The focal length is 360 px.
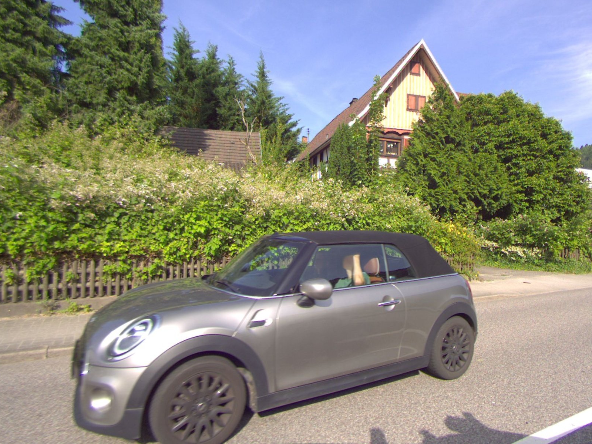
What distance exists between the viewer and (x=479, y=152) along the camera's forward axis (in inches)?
681

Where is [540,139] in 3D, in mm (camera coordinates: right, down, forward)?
(11669, -3766, 16669)

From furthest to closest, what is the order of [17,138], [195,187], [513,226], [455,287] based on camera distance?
[513,226]
[17,138]
[195,187]
[455,287]

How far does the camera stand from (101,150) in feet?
37.1

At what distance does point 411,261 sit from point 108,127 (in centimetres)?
1239

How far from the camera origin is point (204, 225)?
6.42 meters

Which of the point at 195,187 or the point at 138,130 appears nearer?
the point at 195,187

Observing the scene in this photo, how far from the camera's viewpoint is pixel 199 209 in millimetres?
6521

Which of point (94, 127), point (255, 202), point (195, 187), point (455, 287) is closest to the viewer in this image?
point (455, 287)

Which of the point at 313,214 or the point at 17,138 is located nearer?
the point at 313,214

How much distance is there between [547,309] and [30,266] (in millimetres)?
8499

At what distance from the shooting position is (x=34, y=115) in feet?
39.8

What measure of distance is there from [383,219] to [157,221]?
4.38m

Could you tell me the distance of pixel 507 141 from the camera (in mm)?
17590

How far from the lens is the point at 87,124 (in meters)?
13.5

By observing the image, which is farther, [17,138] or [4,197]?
[17,138]

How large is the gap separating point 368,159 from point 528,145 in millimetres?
9892

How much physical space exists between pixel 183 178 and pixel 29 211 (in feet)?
8.87

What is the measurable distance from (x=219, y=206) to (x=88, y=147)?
7022 mm

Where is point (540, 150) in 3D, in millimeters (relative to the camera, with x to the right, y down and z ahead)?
(12197, -3403, 17436)

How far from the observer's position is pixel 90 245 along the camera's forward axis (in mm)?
5695

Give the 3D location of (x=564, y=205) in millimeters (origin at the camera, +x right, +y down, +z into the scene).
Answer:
(12712, -733, 16450)

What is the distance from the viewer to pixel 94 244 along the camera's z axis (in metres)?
5.75
